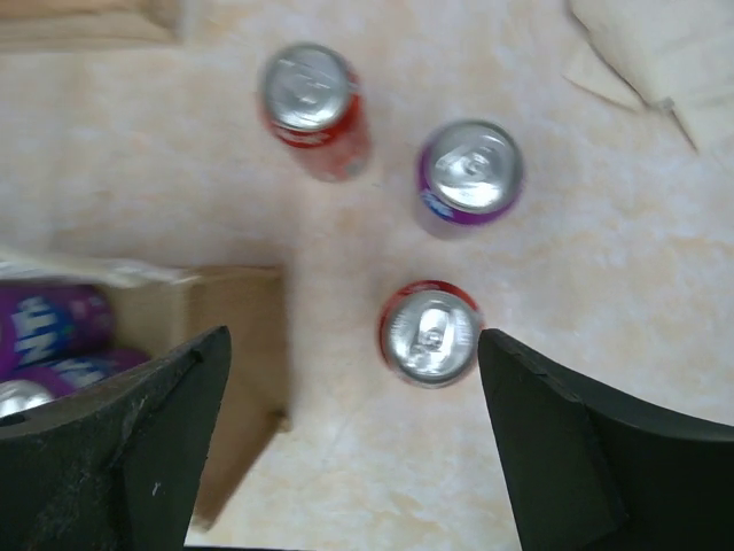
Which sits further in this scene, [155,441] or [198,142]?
[198,142]

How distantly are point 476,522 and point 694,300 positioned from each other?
25.0cm

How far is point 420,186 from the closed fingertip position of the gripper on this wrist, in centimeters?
15.0

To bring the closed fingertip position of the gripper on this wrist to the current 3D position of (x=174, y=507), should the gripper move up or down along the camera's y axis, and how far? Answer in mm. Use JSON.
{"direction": "down", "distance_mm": 34}

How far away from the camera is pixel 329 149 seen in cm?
28.5

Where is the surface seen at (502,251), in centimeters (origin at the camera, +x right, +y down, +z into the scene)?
(11.1, -2.2, 36.6)

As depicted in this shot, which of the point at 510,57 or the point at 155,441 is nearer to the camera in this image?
the point at 155,441

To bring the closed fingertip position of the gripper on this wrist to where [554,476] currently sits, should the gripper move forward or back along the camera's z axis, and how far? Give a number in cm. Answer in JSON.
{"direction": "back", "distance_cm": 5.6}

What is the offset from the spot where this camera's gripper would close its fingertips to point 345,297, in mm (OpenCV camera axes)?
(-14, -5, 226)

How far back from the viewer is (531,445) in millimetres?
105

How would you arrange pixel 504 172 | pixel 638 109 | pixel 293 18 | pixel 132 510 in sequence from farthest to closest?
pixel 293 18 → pixel 638 109 → pixel 504 172 → pixel 132 510

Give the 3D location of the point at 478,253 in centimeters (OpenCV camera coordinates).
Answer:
(9.1, -2.1, 36.7)

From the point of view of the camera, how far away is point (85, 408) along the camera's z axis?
3.28 inches

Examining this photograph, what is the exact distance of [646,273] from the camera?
356 mm

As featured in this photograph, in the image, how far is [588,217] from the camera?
36.1cm

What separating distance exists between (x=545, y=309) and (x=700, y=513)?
0.32 meters

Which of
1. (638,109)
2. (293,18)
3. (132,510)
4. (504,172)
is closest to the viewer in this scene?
(132,510)

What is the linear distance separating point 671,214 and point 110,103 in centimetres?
48.4

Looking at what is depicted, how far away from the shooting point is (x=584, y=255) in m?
0.36

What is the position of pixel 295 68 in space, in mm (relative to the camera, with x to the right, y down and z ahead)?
(-42, -125, 265)

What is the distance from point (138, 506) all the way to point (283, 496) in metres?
0.32

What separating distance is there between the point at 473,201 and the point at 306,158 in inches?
4.61

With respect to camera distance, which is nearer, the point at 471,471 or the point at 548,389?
the point at 548,389

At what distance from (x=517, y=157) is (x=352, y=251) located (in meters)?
0.16

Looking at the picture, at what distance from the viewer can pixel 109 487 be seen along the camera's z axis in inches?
3.10

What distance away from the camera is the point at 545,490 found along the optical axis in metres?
0.10

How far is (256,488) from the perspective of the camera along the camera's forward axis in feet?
1.24
